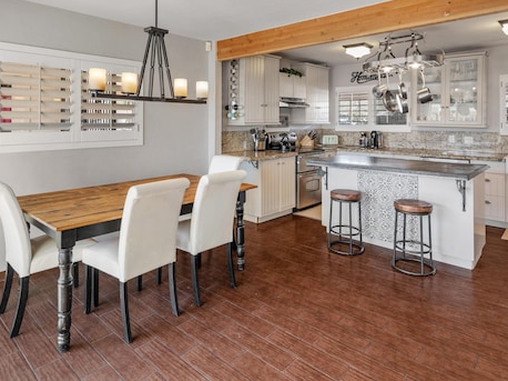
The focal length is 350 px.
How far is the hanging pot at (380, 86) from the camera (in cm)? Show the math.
Opposite edges: (384, 73), (376, 98)
Actual size ≈ 26.8 cm
Size in the image = √((384 − 376)² + (98 − 73)²) = 26 px
Depth = focal length × actual size ÷ size in the image = 350 × 26.8 ÷ 26 = 360.8 cm
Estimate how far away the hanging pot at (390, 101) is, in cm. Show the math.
Opposite edges: (386, 90), (394, 112)
Actual size ≈ 23.7 cm
Size in the image = √((394 − 386)² + (112 − 90)²) = 23 px
Depth = focal length × actual size ÷ size in the image = 350 × 23.7 ÷ 23 = 360.7 cm
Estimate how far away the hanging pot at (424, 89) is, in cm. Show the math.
Opposite edges: (422, 69), (422, 104)
Actual size ≈ 38.9 cm
Size in the image = 104 − 69 = 35 px
Depth = focal length × actual size ÷ size in the image = 350 × 38.9 ÷ 35 = 389.0 cm
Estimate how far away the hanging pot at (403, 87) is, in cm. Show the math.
Opposite edges: (400, 71), (404, 100)
Actual size ≈ 28.6 cm
Size in the image = √((404 − 400)² + (100 − 71)²) = 29 px
Depth = focal length × actual size ÷ size in the image = 350 × 28.6 ÷ 29 = 345.2 cm
